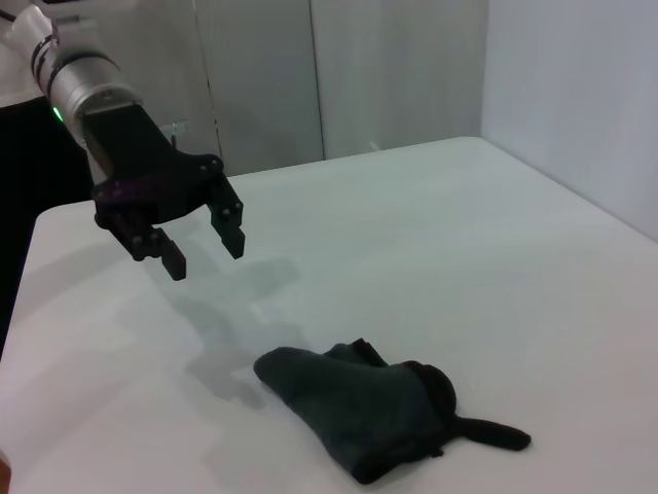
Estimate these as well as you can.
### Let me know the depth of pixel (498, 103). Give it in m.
0.82

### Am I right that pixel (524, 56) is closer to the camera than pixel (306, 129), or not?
yep

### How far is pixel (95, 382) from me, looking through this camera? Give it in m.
0.48

